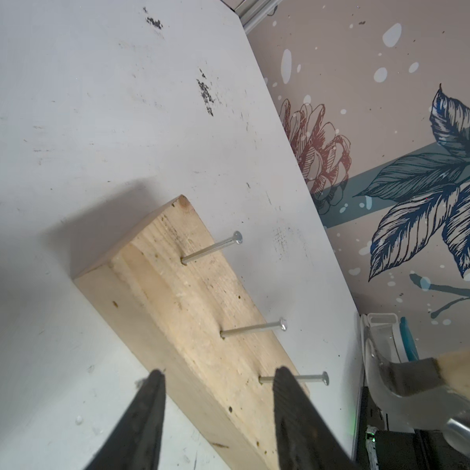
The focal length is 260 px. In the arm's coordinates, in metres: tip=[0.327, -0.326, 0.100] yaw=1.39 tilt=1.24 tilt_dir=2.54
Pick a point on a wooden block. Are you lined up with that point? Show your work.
Wooden block: pixel (167, 304)
Spot straight below the gripper: (97, 390)
Gap right in the picture ≈ 0.008 m
Gap up in the picture ≈ 0.037 m
Picture right, in the arm's axes = (cos(yaw), sin(yaw)) = (cos(1.39), sin(1.39)) = (0.180, 0.984)
Picture up, in the arm's axes = (-sin(yaw), cos(yaw)) = (-0.984, 0.180)
Move = gap right × picture right + gap up × picture up = 0.008 × (0.180, 0.984) + 0.037 × (-0.984, 0.180) = (-0.035, 0.015) m
Target = tip + move = (0.327, -0.326) + (-0.035, 0.015) = (0.292, -0.311) m
Length of the move = √((-0.035)² + 0.015²) = 0.038 m
Lined up (within 0.02 m)? 0.038 ≥ 0.02, so no
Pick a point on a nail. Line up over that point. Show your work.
Nail: pixel (208, 250)
Spot straight below the gripper: (97, 390)
Gap right in the picture ≈ 0.017 m
Gap up in the picture ≈ 0.064 m
Picture right, in the arm's axes = (cos(yaw), sin(yaw)) = (cos(1.39), sin(1.39)) = (0.180, 0.984)
Picture up, in the arm's axes = (-sin(yaw), cos(yaw)) = (-0.984, 0.180)
Move = gap right × picture right + gap up × picture up = 0.017 × (0.180, 0.984) + 0.064 × (-0.984, 0.180) = (-0.060, 0.028) m
Target = tip + move = (0.327, -0.326) + (-0.060, 0.028) = (0.267, -0.298) m
Length of the move = √((-0.060)² + 0.028²) = 0.066 m
Lined up before moving (within 0.02 m)? 0.066 ≥ 0.02, so no
